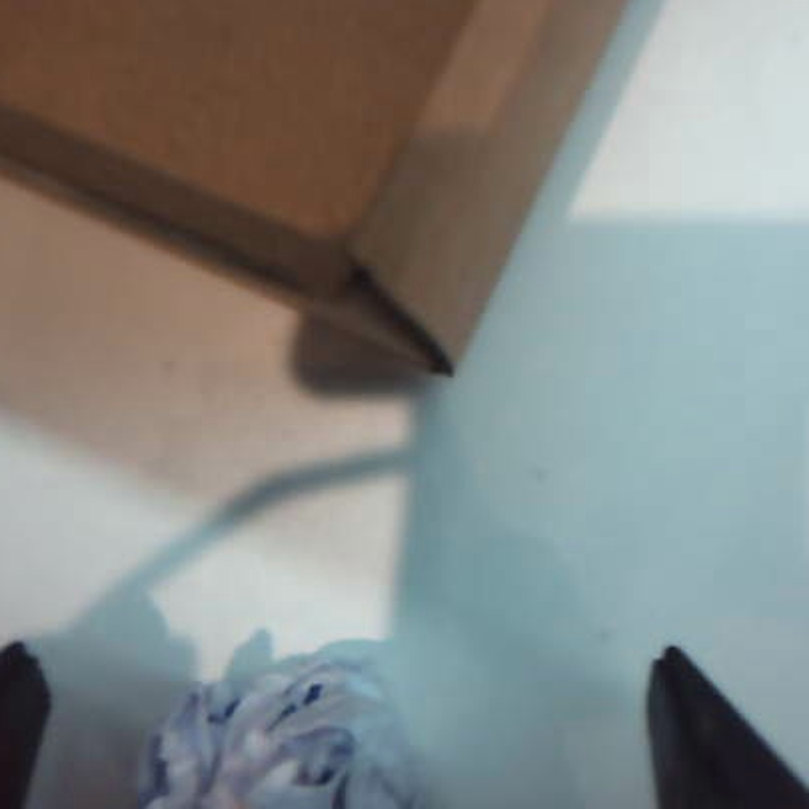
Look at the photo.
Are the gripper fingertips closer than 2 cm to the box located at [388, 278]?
no
